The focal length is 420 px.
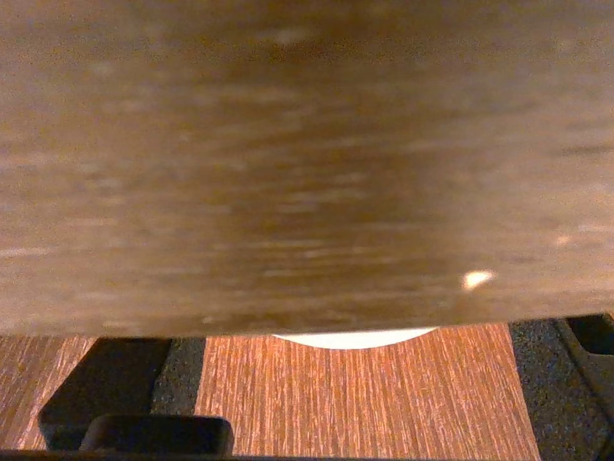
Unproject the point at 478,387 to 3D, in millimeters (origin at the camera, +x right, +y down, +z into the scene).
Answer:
(69, 63, 165)

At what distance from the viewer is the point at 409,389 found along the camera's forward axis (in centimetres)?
17.2

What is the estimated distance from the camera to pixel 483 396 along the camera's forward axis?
16.2 centimetres

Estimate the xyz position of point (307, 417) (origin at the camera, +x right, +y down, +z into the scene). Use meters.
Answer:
(0.000, 0.077, 0.171)

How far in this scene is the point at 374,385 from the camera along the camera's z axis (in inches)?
6.95

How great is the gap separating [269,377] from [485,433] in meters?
0.089

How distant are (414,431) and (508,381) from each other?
0.043 m

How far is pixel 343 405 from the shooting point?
17.3cm

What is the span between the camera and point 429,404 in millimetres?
167

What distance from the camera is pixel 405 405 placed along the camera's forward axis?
0.169m

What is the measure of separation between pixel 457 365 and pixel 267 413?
82 mm

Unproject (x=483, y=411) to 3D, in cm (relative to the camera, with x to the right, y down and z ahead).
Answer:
(6.9, 7.0, 15.9)

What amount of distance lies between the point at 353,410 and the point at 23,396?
0.400ft

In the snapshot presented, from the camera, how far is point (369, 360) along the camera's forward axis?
18.4 centimetres

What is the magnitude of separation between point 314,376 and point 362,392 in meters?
0.022

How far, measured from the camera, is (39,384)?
155 millimetres

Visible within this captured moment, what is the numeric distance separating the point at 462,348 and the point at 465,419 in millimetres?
29

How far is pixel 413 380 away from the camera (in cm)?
17.5
